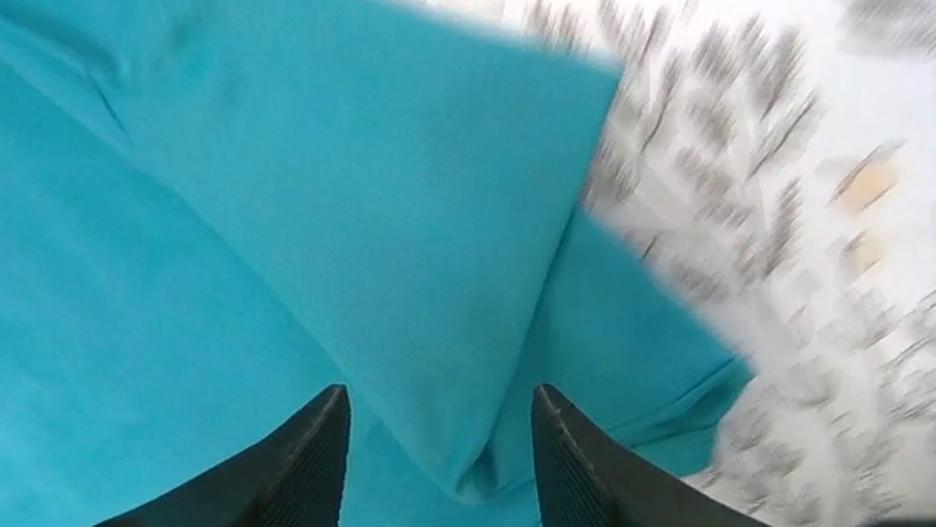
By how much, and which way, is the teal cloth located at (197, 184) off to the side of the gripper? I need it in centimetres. left 8.0
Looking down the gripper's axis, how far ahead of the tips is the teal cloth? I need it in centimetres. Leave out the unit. 9.7
